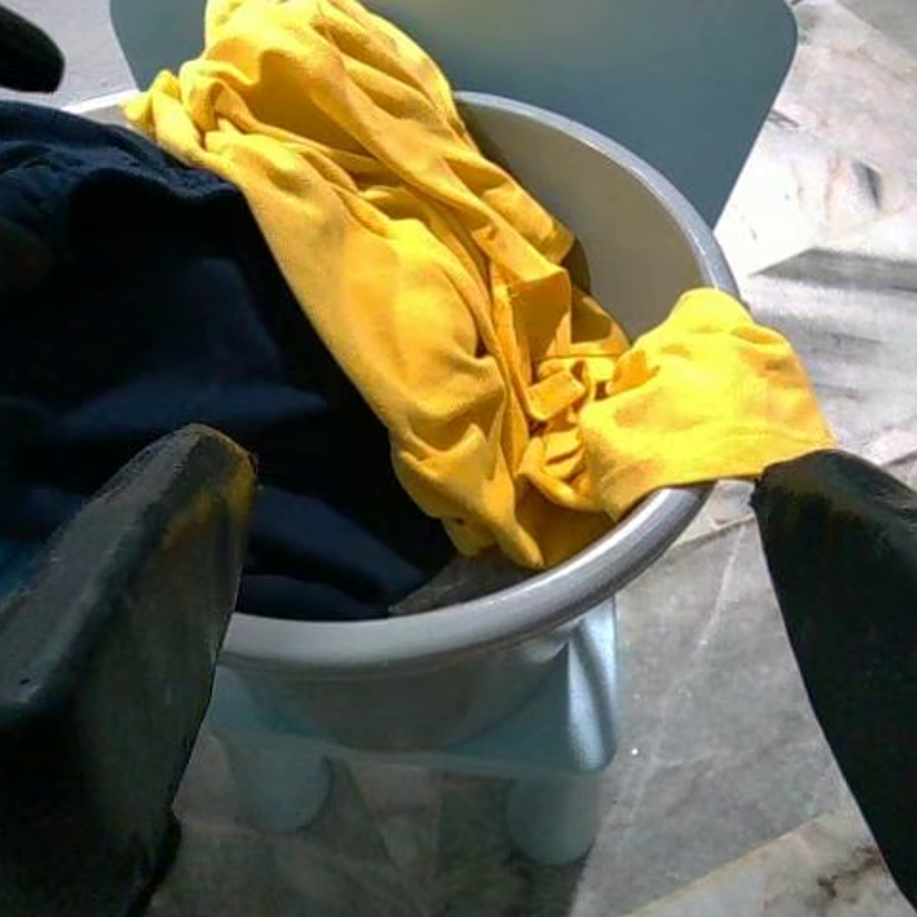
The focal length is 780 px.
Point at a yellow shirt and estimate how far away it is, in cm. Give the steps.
Location: (411, 249)
Opposite edges: (180, 71), (669, 484)
Apparent size = √((669 − 180)² + (484 − 71)²) = 640 px
Physical size ≈ 25.5 cm
Depth = focal length × physical size ÷ apparent size = 780 × 25.5 ÷ 640 = 31.1 cm
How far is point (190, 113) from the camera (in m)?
0.304
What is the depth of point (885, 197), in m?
1.245
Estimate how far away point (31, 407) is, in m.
0.233
